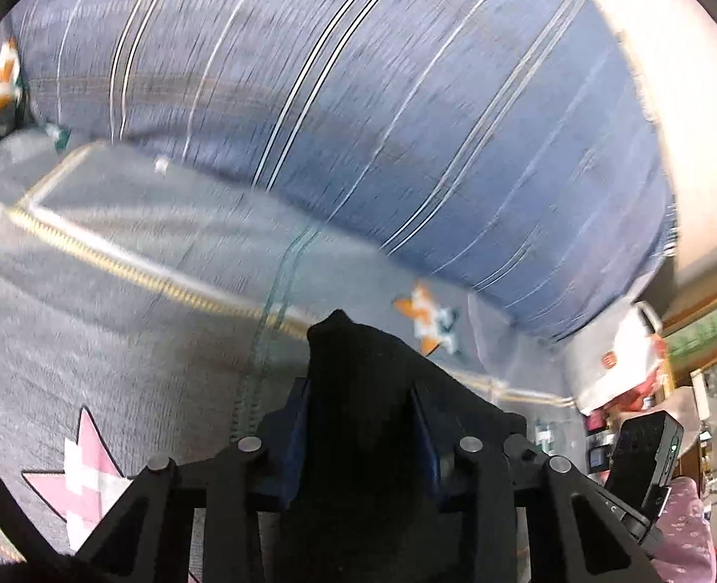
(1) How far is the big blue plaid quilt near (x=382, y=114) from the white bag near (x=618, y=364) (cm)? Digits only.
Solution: 61.3
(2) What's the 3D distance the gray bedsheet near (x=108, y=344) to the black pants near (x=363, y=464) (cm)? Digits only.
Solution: 14.9
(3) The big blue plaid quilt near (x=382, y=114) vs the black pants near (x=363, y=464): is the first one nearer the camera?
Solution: No
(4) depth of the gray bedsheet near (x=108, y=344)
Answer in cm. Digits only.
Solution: 12.8
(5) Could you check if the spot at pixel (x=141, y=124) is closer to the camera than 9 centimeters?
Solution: No
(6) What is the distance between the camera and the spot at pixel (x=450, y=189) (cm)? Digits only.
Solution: 28.8
